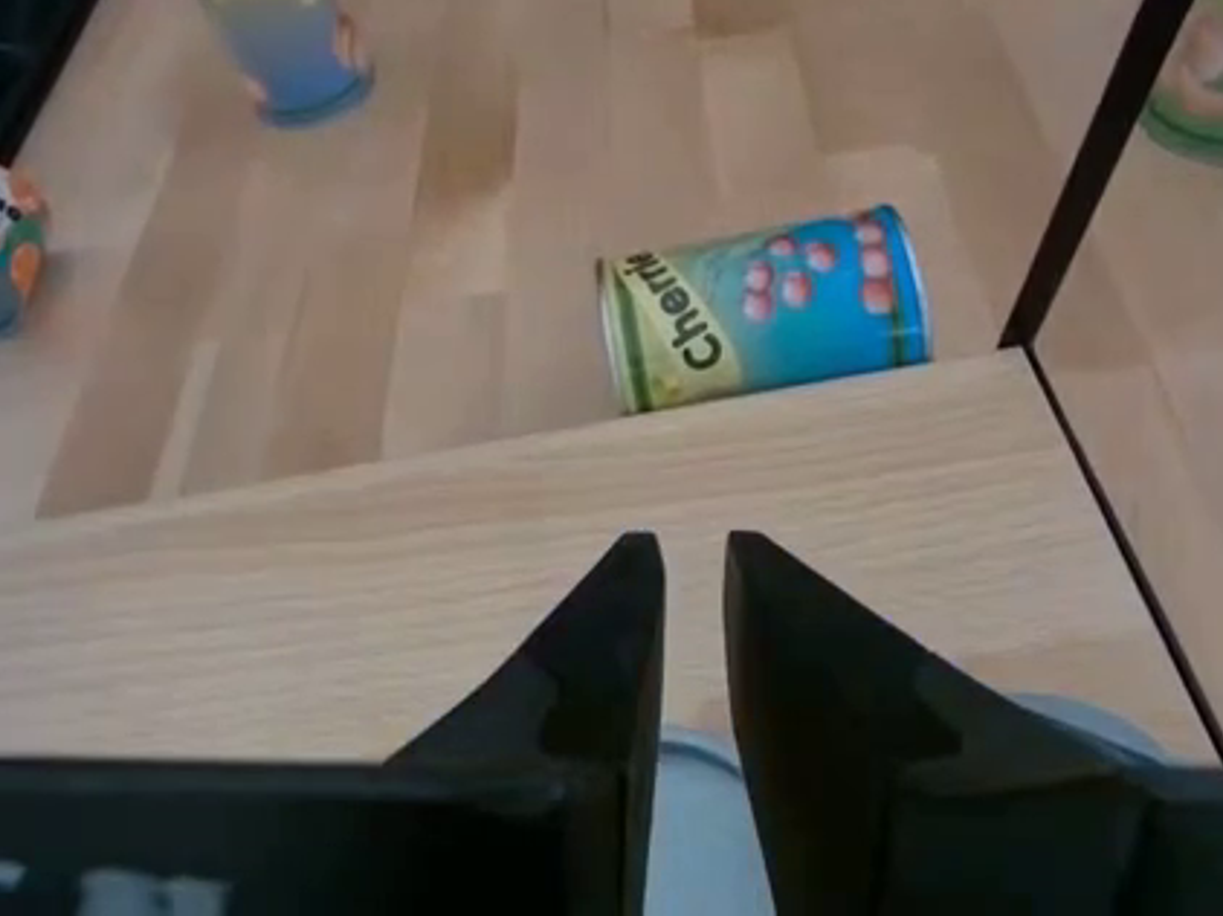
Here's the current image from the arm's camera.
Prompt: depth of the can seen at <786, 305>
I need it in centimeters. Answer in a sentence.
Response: The picture puts the can seen at <786, 305> at a depth of 28.9 cm.

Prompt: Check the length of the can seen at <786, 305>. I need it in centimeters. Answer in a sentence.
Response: End to end, the can seen at <786, 305> spans about 9.7 cm.

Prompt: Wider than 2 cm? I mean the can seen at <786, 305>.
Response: Yep.

